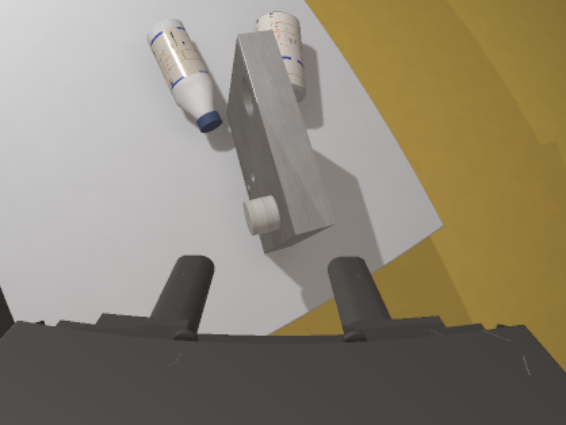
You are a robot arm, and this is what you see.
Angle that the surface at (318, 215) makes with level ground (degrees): 0
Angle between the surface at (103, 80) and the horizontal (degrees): 0
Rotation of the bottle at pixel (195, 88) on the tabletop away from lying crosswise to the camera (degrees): 62
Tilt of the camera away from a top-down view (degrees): 15
